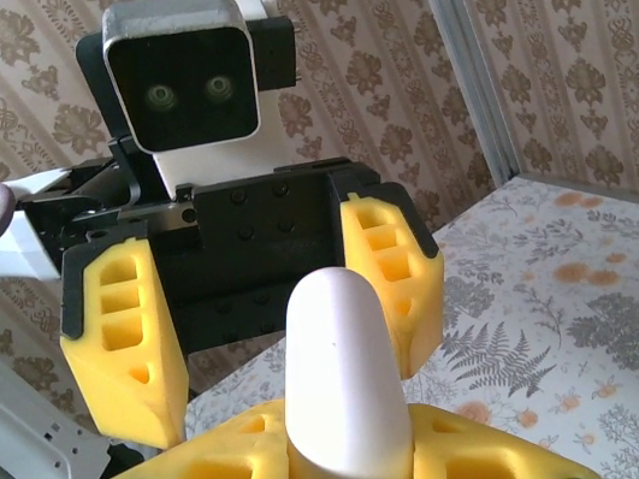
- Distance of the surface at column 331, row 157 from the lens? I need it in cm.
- Around 81.2 cm.
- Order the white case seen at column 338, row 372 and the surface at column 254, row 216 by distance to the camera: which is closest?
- That would be the white case seen at column 338, row 372.
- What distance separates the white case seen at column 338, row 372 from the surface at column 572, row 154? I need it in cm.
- approx 80.9 cm
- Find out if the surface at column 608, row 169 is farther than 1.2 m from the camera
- No
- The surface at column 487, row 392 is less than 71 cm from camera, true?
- Yes
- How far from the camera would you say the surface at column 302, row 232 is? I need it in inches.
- Estimated at 7.4 in.
